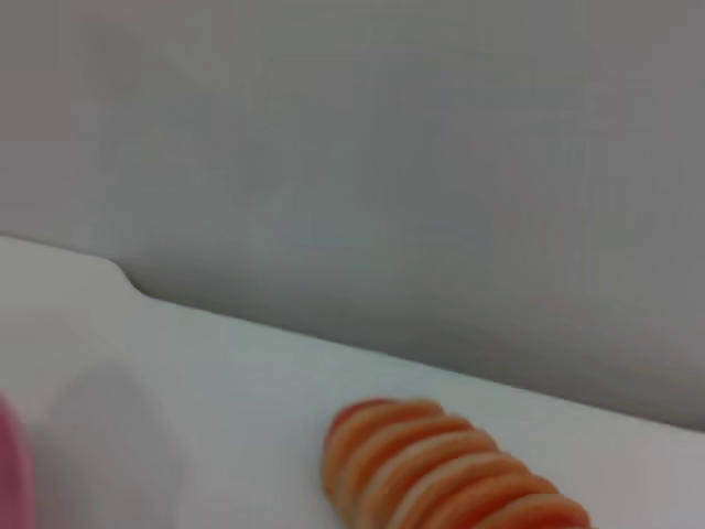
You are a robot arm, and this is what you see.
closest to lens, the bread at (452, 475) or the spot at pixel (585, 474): the bread at (452, 475)
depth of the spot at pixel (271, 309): 38.9 centimetres
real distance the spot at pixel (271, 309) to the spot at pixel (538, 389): 15.5 centimetres
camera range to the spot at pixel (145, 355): 35.1 centimetres
